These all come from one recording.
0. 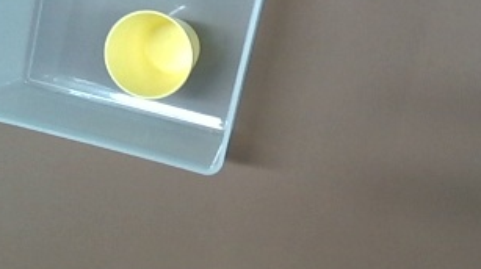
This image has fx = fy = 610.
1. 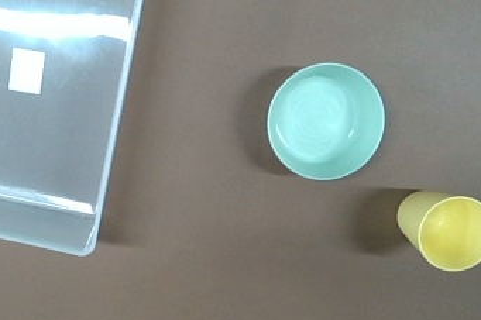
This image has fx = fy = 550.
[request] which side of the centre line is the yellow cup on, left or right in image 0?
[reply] Left.
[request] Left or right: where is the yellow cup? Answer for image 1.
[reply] Right.
